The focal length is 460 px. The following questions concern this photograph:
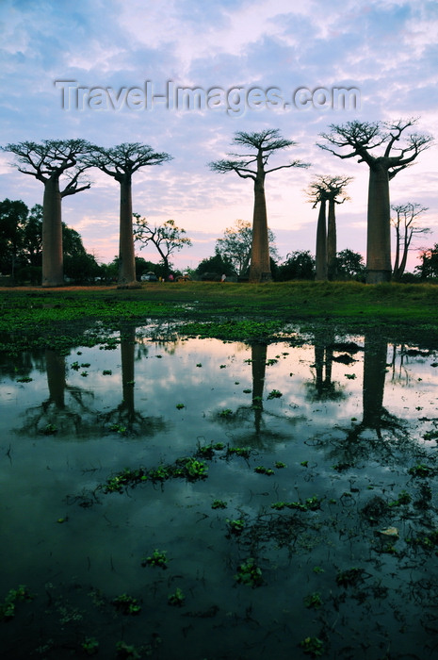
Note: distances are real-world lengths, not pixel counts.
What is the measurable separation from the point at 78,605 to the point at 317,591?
1.23m

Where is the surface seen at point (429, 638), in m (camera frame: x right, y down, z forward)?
(0.98, 1.43, 2.16)

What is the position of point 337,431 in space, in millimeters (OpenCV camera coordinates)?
(1217, 1038, 4762)

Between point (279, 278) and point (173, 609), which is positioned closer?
point (173, 609)

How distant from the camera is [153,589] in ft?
8.04

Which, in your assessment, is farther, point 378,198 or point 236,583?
point 378,198

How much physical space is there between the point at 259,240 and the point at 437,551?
3472 centimetres

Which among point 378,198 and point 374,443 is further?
point 378,198

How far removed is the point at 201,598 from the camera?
2.39m

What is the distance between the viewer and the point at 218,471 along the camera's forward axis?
378cm

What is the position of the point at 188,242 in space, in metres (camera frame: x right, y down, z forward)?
(-3.85, -11.14, 59.38)

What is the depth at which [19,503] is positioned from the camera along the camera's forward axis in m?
3.28

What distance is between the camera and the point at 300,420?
509cm

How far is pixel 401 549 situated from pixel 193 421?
2.64 meters

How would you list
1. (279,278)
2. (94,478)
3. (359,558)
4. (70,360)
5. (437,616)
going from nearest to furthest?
(437,616) < (359,558) < (94,478) < (70,360) < (279,278)

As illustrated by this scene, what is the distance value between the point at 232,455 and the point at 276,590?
1707 millimetres

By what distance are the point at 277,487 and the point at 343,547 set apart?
789 mm

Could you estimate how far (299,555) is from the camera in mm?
2715

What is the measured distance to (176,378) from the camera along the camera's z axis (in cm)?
705

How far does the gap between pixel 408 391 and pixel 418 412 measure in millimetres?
988

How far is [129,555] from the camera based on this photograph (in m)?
2.71

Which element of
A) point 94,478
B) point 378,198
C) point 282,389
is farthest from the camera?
point 378,198

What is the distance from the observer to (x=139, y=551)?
275 centimetres
